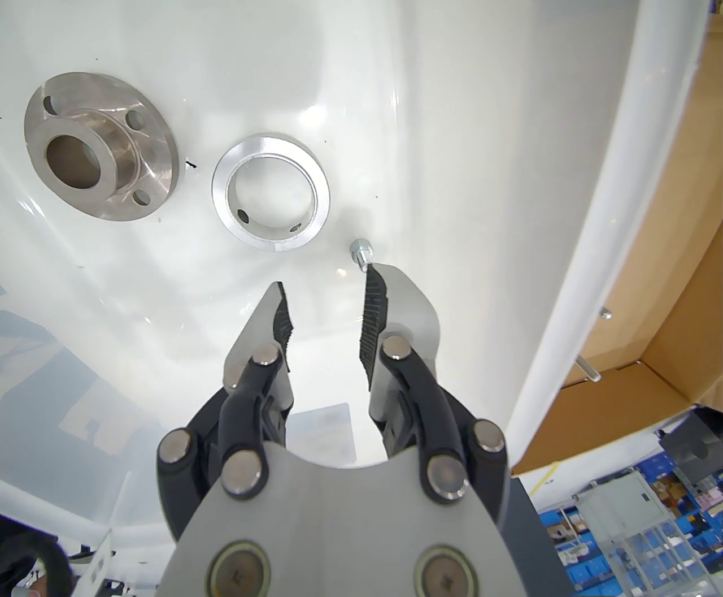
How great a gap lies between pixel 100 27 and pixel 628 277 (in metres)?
0.344

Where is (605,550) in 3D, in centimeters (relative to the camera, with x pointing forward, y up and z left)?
(381.0, -434.4, -436.1)

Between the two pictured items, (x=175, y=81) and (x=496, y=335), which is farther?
(x=496, y=335)

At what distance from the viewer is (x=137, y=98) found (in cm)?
9.4

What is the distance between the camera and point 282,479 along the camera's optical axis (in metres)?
0.057

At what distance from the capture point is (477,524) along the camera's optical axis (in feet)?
0.162

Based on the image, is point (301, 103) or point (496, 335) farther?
point (496, 335)

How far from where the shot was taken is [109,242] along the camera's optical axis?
131 mm

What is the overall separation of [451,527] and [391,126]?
0.135 meters

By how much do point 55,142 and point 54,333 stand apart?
13.1 centimetres

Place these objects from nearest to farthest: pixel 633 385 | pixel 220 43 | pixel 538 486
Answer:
pixel 220 43 → pixel 633 385 → pixel 538 486

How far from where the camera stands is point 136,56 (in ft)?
0.299

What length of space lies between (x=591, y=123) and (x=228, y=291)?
210mm

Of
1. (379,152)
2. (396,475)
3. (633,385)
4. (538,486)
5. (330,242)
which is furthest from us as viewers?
(538,486)

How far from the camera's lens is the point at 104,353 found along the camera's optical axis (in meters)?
0.172

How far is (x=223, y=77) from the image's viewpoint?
99mm

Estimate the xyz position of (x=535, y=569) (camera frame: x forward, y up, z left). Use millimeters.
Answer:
(632, -740, -506)

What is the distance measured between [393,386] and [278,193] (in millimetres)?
99

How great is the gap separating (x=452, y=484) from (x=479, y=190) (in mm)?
135

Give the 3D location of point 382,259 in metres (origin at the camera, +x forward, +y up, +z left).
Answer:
(0.158, 0.017, -0.020)

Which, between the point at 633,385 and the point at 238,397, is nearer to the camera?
the point at 238,397

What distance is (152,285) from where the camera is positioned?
5.84 inches

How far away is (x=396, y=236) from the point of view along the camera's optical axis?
0.489 ft
